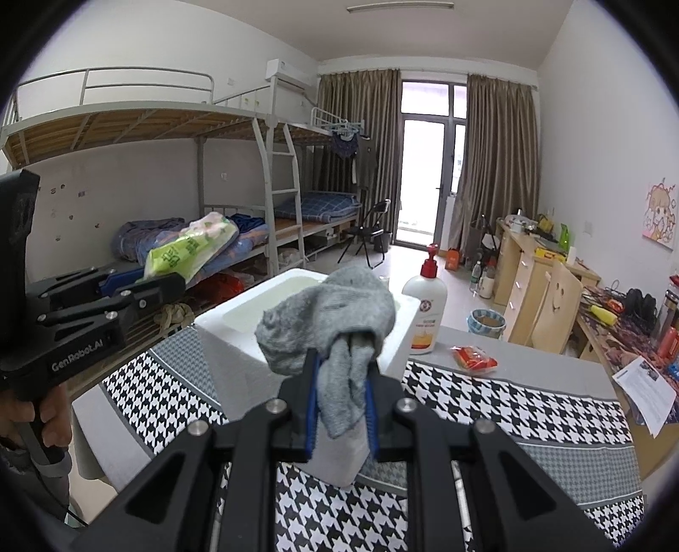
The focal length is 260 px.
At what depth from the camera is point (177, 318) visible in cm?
150.3

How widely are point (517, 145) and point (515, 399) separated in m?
3.579

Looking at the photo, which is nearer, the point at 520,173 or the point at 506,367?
the point at 506,367

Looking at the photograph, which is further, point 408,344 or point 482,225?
point 482,225

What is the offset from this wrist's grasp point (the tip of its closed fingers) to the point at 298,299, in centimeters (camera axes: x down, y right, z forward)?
(-3.1, -2.3, 0.6)

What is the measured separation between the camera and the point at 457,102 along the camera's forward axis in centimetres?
269.3

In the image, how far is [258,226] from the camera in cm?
192.5

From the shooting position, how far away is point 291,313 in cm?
13.3

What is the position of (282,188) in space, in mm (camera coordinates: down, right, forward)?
(-1421, -802, 3415)

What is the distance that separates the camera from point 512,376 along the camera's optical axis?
0.379m

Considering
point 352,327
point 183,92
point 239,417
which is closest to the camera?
point 352,327

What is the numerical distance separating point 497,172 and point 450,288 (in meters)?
1.760

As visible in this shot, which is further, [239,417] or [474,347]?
[474,347]

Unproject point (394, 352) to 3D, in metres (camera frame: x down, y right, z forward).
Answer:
(0.051, 0.044, 0.203)

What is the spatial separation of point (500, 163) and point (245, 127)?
3.030 metres

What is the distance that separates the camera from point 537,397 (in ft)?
1.061

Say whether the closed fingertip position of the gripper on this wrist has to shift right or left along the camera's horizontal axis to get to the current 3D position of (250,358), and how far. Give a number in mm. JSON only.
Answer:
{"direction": "left", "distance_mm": 70}

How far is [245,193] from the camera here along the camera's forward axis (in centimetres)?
285.8

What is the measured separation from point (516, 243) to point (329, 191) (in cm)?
283.3

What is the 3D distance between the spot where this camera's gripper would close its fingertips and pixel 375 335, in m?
0.029

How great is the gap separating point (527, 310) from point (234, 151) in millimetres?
3163

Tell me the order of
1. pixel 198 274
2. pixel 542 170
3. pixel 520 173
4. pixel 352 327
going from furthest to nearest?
1. pixel 520 173
2. pixel 542 170
3. pixel 198 274
4. pixel 352 327

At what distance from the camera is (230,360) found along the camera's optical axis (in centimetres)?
20.4

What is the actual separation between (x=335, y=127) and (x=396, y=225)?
1.678 metres

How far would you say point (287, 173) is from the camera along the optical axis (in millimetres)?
3416

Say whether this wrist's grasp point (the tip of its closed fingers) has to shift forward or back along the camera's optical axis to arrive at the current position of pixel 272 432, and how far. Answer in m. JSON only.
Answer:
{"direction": "back", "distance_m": 0.064}

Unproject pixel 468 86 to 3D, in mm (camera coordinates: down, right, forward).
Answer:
(-2728, 1735, 2381)
